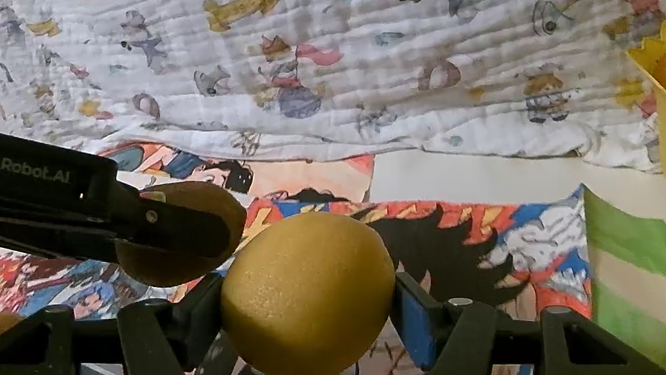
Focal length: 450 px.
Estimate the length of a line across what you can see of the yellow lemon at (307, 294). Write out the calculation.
Actual size: about 5.2 cm
Opposite edges: (265, 374), (349, 216)
Size in the image = sqrt((349 - 265)^2 + (374 - 216)^2) = 179 px
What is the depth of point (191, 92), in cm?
44.2
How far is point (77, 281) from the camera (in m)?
0.331
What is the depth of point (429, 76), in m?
0.345
